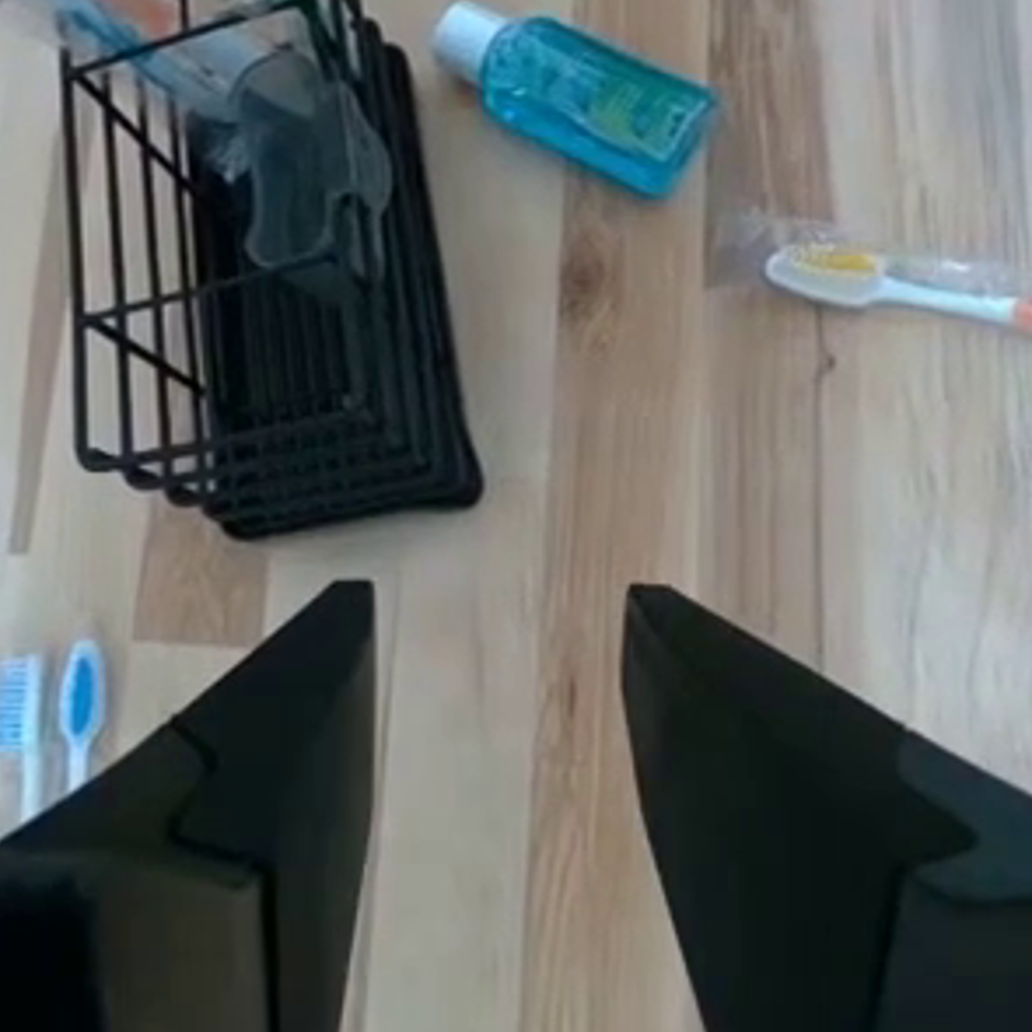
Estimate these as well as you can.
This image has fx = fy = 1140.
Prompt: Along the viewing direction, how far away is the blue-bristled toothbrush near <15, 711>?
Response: 36.0 cm

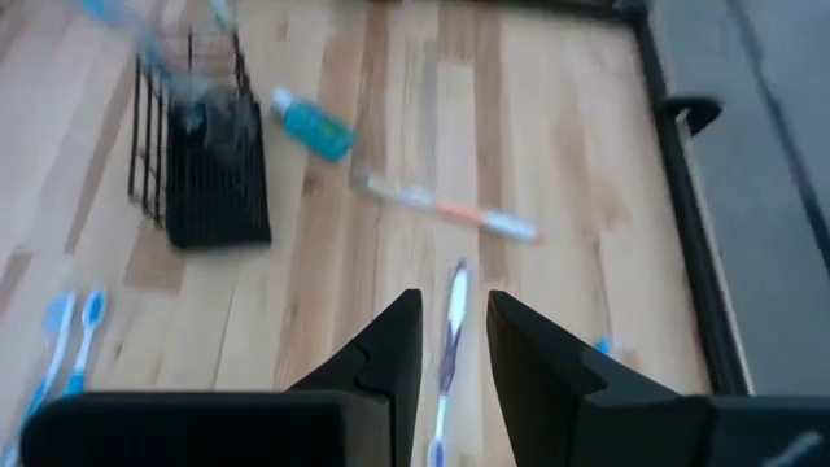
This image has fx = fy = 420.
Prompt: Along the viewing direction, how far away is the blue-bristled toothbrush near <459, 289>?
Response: 39.3 cm

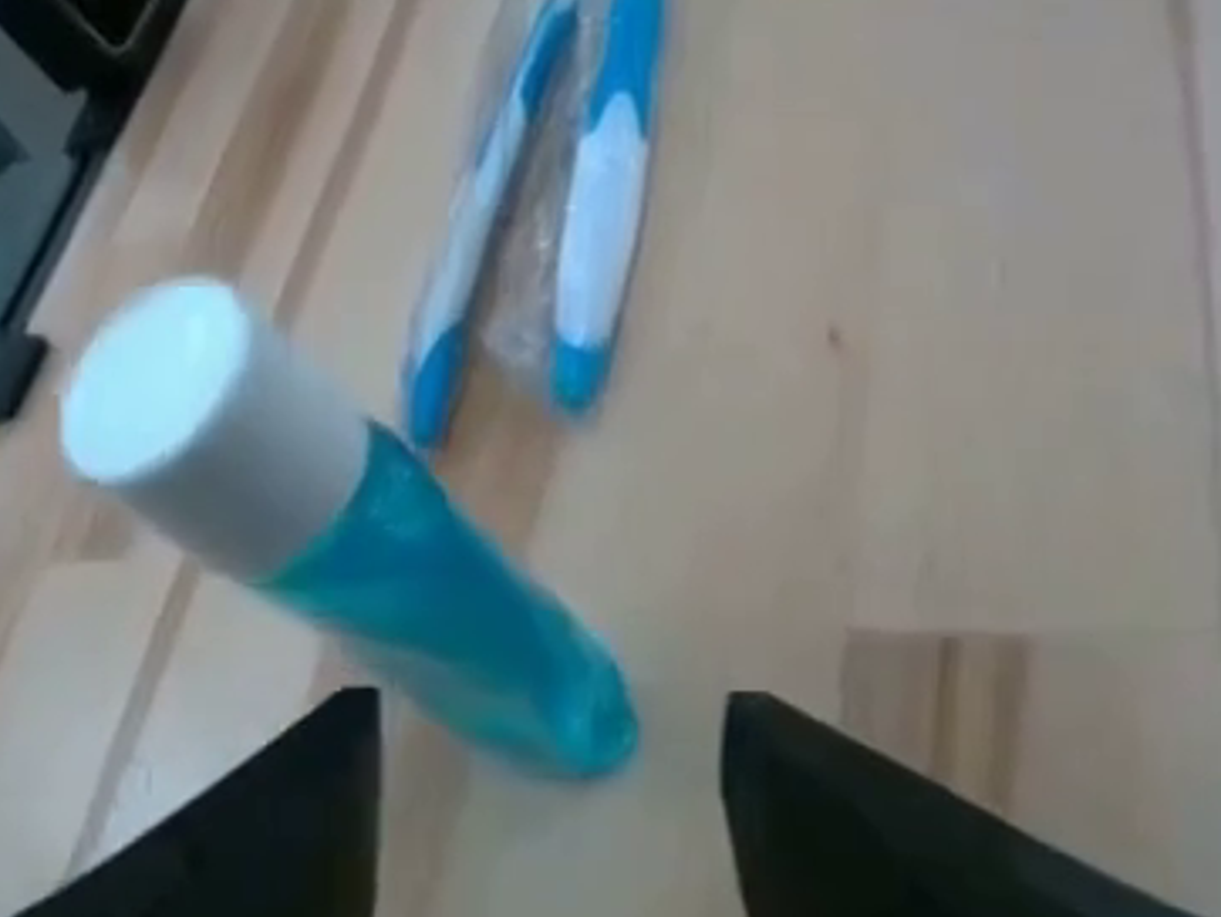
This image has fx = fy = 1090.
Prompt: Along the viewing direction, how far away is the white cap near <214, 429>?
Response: 9.2 cm

